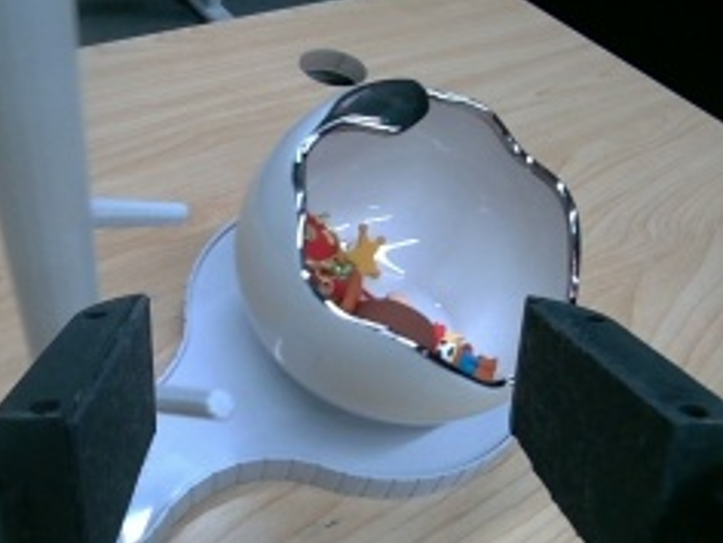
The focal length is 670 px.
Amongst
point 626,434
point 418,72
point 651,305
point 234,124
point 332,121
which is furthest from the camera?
point 418,72

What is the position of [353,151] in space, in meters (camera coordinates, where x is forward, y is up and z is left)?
(0.285, 0.050, 0.004)

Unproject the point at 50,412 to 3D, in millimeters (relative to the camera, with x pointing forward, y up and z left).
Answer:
(67, -15, 33)

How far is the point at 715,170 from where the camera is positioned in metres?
0.51

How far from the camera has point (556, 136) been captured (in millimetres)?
488

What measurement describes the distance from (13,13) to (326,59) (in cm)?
40.9

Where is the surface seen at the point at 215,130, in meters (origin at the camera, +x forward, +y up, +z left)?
(0.404, 0.087, 0.090)

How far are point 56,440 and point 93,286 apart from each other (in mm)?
92

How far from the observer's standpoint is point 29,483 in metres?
0.07

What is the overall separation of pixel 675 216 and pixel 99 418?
446mm

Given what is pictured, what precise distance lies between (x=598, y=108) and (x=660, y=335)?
0.22 meters

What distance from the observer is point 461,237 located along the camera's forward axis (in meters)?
0.31

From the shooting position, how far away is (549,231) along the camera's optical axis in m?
0.29

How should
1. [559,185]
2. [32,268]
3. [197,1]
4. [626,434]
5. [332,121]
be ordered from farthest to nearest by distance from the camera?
[197,1] → [559,185] → [332,121] → [32,268] → [626,434]

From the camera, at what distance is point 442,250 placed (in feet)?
1.02

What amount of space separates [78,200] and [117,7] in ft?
5.86

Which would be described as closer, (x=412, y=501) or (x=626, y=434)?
(x=626, y=434)

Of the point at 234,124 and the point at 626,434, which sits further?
the point at 234,124

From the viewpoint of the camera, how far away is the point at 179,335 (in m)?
0.29

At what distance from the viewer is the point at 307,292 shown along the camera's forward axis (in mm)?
211

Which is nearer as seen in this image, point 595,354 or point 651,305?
point 595,354

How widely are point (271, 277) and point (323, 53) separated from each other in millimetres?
315

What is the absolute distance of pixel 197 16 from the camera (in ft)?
5.68
